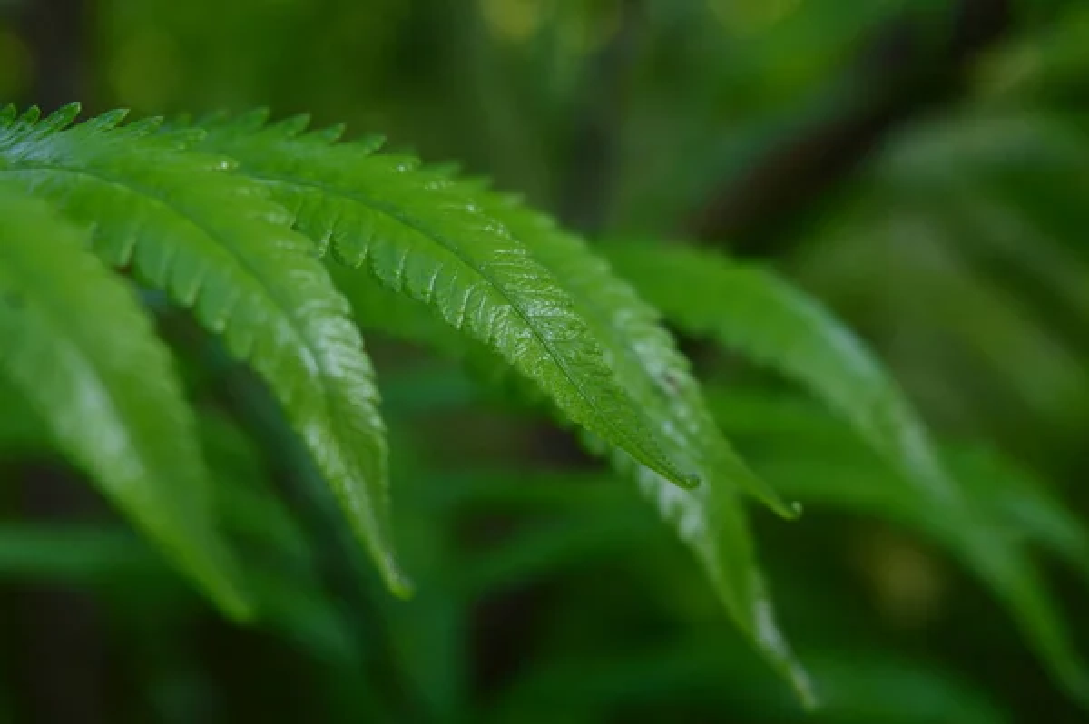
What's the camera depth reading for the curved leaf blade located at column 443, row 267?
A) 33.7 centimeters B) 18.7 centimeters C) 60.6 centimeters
B)
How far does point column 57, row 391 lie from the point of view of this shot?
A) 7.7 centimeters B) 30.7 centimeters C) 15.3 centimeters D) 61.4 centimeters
C)
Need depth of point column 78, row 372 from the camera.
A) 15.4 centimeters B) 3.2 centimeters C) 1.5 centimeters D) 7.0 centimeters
A)
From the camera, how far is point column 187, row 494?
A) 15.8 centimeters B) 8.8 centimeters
A)
